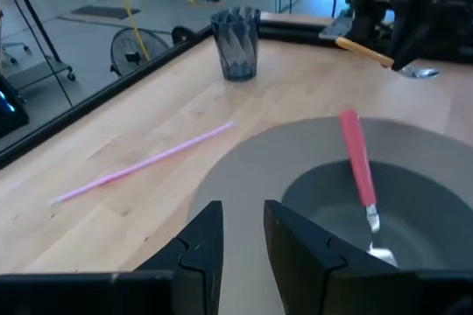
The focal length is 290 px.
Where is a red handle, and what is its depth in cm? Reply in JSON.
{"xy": [350, 127], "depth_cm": 27.4}
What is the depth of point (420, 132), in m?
0.377
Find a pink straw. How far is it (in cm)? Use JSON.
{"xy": [218, 130], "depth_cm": 44.0}
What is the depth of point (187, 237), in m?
0.074
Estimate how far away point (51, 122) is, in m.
0.509
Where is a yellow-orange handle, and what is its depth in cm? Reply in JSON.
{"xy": [385, 61], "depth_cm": 34.8}
